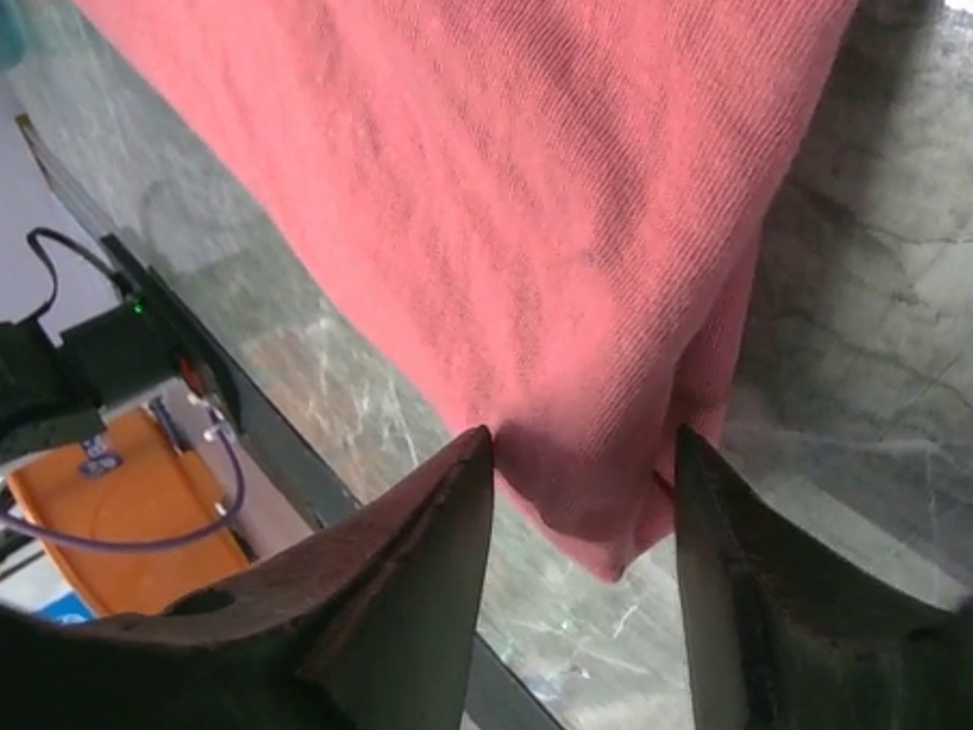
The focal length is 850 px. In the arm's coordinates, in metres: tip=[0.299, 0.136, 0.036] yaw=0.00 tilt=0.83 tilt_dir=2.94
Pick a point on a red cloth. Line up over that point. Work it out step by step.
Red cloth: pixel (505, 74)
Where the gripper would land: (581, 448)
Offset right in the picture ≈ -0.013 m
Offset up in the picture ≈ 0.064 m
Picture right, in the arm's axes = (cos(yaw), sin(yaw)) = (cos(0.00), sin(0.00)) = (1.000, 0.000)
Picture up, in the arm's axes = (-sin(yaw), cos(yaw)) = (0.000, 1.000)
Move = offset right * picture right + offset up * picture up = -0.013 * (1.000, 0.000) + 0.064 * (0.000, 1.000) = (-0.013, 0.064) m
Target = tip + move = (0.299, 0.136) + (-0.013, 0.064) = (0.286, 0.200) m
Distance to move = sqrt((-0.013)^2 + 0.064^2) = 0.065 m
Lined up before moving (within 0.02 m)? 0.065 >= 0.02, so no
